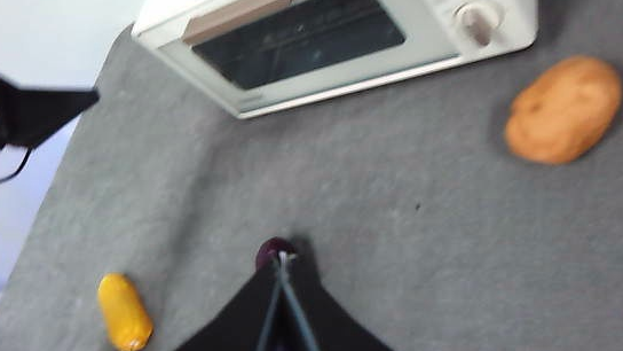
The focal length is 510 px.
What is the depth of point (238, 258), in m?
0.59
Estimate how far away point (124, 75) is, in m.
1.04
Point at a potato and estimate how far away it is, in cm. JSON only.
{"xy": [564, 109], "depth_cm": 38.0}
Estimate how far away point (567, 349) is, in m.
0.35
